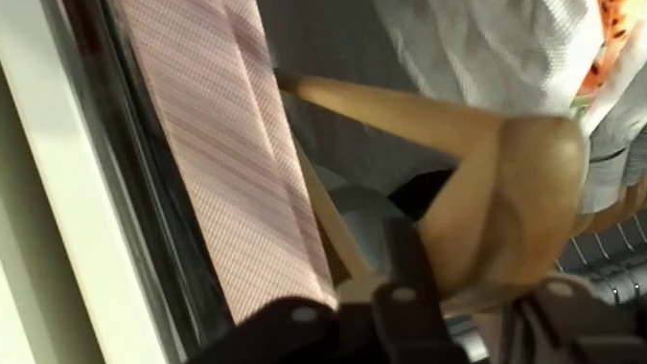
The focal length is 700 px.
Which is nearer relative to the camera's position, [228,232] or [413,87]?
[228,232]

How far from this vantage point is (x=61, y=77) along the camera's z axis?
0.757ft

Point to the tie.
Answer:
(212, 88)

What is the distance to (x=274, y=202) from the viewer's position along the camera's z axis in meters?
0.24

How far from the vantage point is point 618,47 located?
42.0cm

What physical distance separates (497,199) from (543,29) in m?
0.28

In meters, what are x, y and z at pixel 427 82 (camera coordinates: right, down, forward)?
(0.073, -0.070, 0.499)

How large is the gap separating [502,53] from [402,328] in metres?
0.34

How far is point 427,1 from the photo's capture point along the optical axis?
46.9cm

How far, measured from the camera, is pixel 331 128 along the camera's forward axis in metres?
0.68

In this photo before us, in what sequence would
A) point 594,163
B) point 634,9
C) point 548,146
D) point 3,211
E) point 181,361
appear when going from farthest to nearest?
point 594,163
point 634,9
point 181,361
point 3,211
point 548,146

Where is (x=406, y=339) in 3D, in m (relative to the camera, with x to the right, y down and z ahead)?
(0.013, 0.024, 0.108)

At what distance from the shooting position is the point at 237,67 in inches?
9.40

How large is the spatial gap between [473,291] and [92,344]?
0.16 m

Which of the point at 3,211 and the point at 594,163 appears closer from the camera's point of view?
the point at 3,211

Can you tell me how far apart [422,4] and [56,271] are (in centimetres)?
32.0

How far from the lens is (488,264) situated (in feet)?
0.44

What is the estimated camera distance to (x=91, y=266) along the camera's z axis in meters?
0.23
